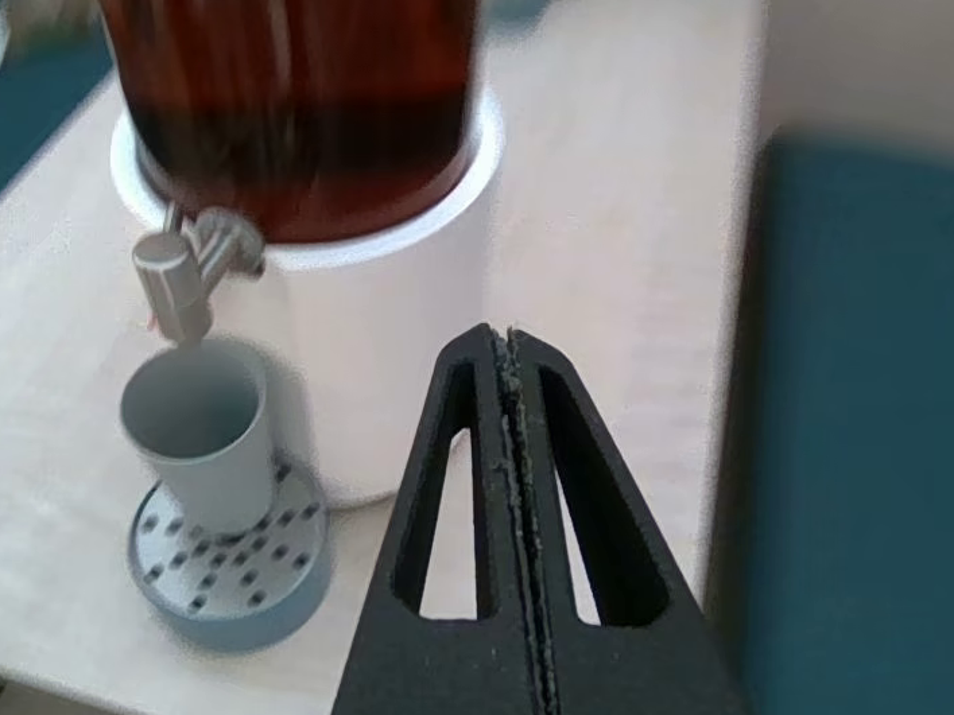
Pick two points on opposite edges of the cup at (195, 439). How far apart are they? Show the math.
Actual span ~ 7.1 cm
Opposite edges: (134, 446), (270, 432)
Span in pixels = sqrt((270 - 134)**2 + (446 - 432)**2) = 137 px
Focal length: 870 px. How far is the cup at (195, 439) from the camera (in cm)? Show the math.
Depth = focal length * actual span / span in pixels = 870 * 7.1 / 137 = 45.1 cm
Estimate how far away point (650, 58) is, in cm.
92.1
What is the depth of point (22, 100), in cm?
141.1
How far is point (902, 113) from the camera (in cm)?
131.7
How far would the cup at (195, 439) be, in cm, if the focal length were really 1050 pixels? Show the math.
Depth = focal length * actual span / span in pixels = 1050 * 7.1 / 137 = 54.4 cm
